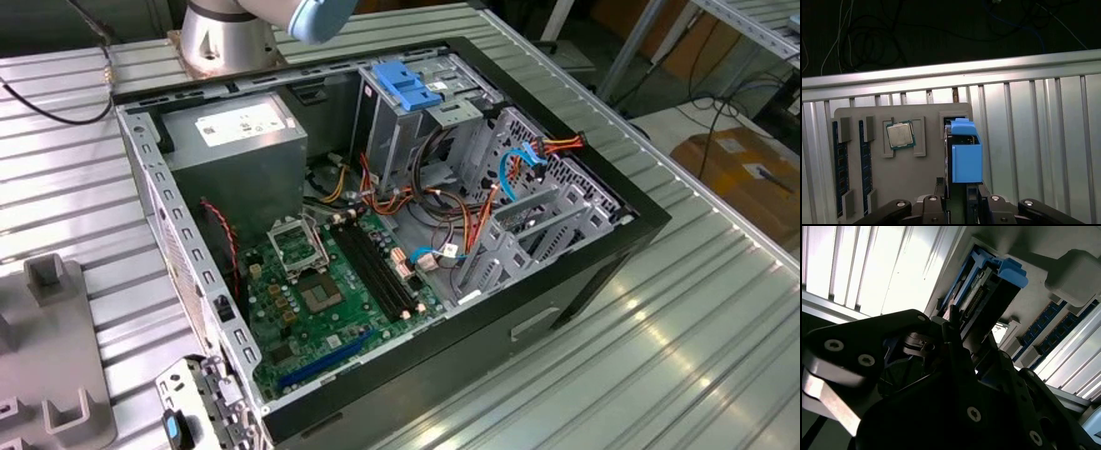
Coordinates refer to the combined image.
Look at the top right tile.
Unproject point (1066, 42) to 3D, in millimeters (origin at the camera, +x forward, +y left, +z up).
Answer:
(1077, -676, 429)

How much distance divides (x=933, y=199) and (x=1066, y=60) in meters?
0.285

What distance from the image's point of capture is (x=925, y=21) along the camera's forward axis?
3.500 ft

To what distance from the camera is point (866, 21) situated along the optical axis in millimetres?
1076

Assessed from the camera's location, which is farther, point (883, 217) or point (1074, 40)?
point (1074, 40)

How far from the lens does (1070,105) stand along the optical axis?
285 millimetres

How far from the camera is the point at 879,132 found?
272 mm

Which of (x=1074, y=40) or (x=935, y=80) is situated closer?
(x=935, y=80)

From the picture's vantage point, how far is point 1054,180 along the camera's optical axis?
28.8 cm

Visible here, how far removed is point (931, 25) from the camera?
106.8 centimetres

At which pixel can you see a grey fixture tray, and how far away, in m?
[919,182], 0.279 m

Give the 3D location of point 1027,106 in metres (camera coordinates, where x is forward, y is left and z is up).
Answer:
(0.285, -0.117, 0.012)

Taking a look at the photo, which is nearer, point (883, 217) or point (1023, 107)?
point (883, 217)

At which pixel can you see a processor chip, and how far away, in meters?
(900, 135), 0.264 meters

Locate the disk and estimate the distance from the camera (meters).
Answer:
[965,159], 0.121 meters

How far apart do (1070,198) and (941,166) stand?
21.1cm

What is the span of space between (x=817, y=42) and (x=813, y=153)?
3.661 ft

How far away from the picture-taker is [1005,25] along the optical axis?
3.521ft

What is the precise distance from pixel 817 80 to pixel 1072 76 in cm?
39.1

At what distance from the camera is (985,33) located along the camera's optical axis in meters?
1.073
